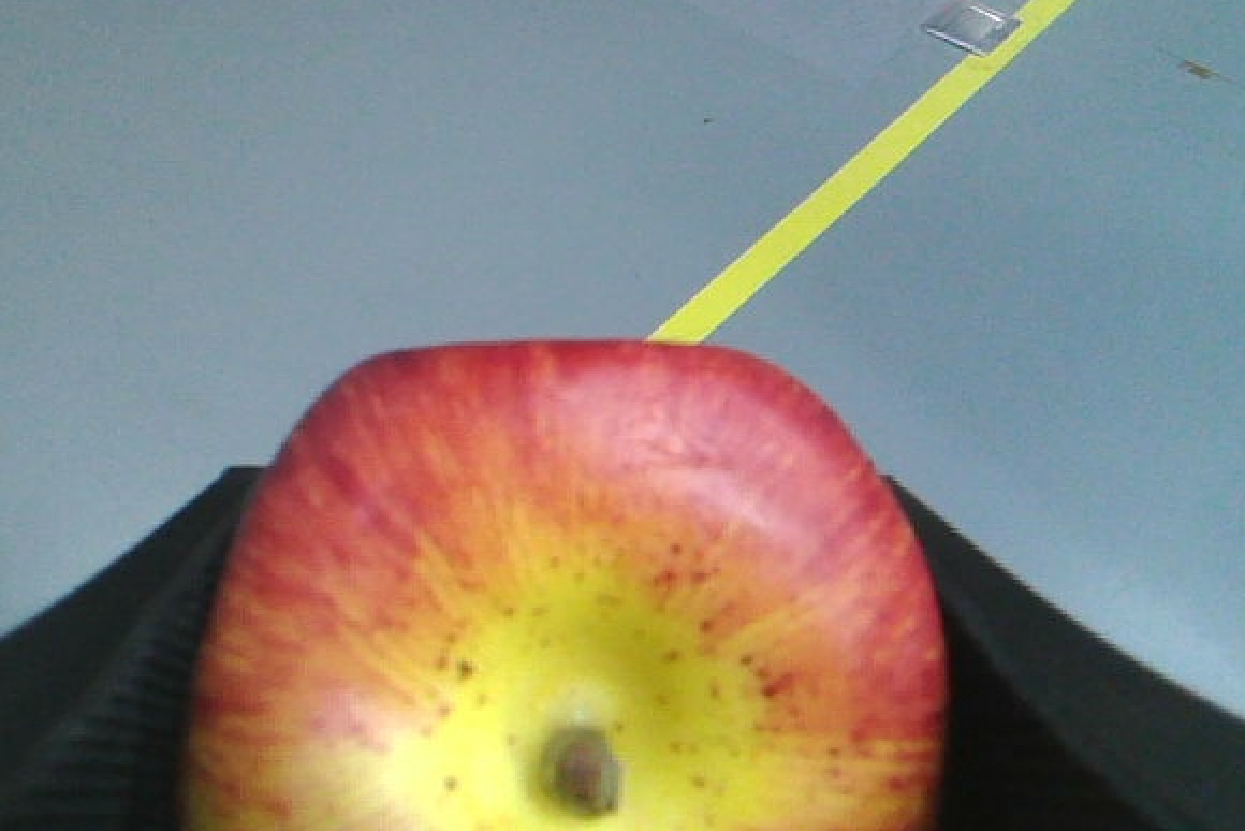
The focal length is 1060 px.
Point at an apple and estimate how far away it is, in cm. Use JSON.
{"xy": [546, 585], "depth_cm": 8.7}
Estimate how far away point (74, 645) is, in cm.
8.1
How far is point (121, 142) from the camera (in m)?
1.639
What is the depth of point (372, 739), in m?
0.080
